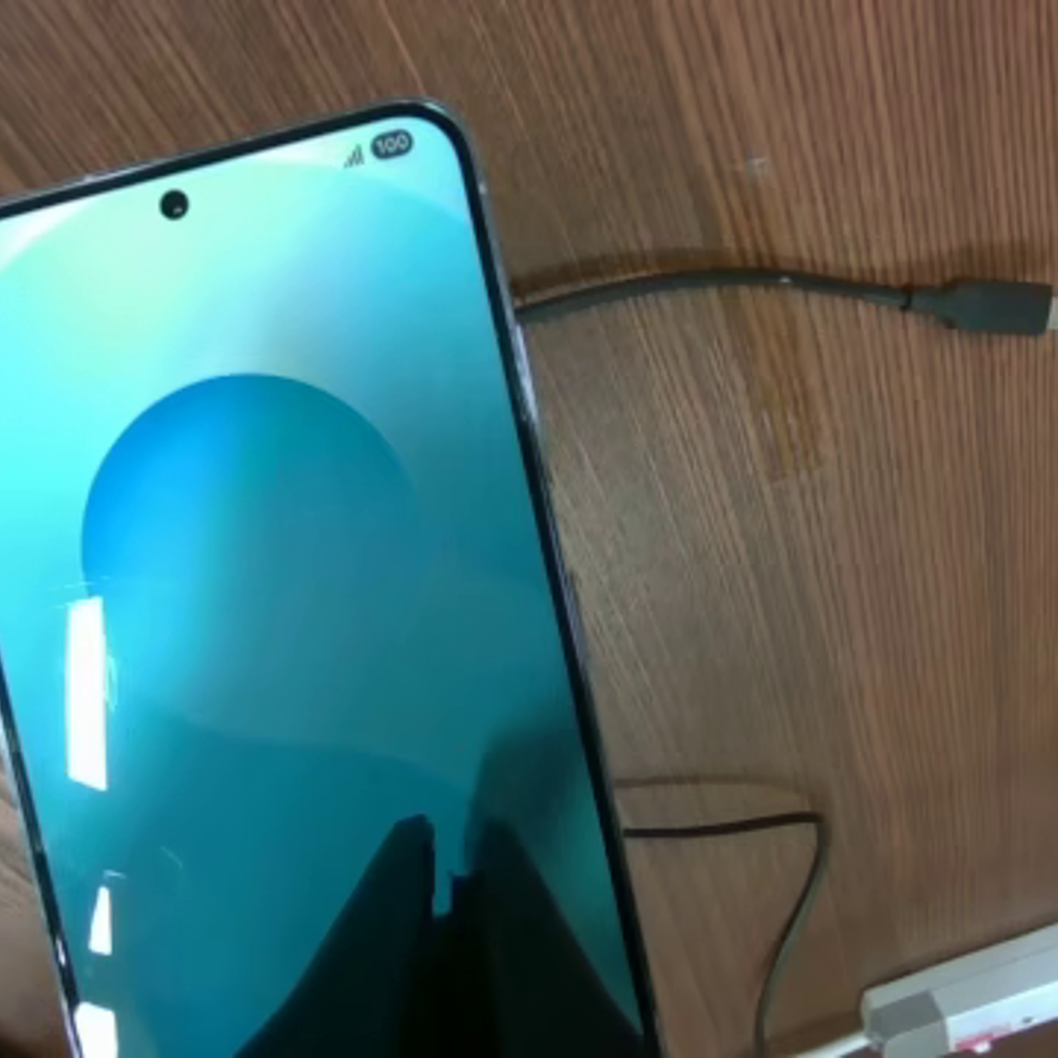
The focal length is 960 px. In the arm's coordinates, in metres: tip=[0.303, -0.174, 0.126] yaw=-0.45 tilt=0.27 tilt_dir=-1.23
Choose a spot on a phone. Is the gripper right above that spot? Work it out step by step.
Phone: pixel (213, 333)
Where the gripper would land: (337, 303)
Error right in the image ≈ -0.017 m
Error up in the image ≈ 0.049 m (measured in the arm's xy plane; from this camera angle, the point appears below the landing spot)
Image right, in the arm's axes = (cos(yaw), sin(yaw)) = (cos(-0.45), sin(-0.45)) = (0.900, -0.435)
Image up, in the arm's axes = (-sin(yaw), cos(yaw)) = (0.435, 0.900)
Move = error right * image right + error up * image up = -0.017 * (0.900, -0.435) + 0.049 * (0.435, 0.900) = (0.006, 0.051) m
Goal = tip + move = (0.303, -0.174) + (0.006, 0.051) = (0.309, -0.123) m
Length of the move = sqrt(0.006^2 + 0.051^2) = 0.051 m
Lined up (within 0.02 m)? 0.051 >= 0.02, so no
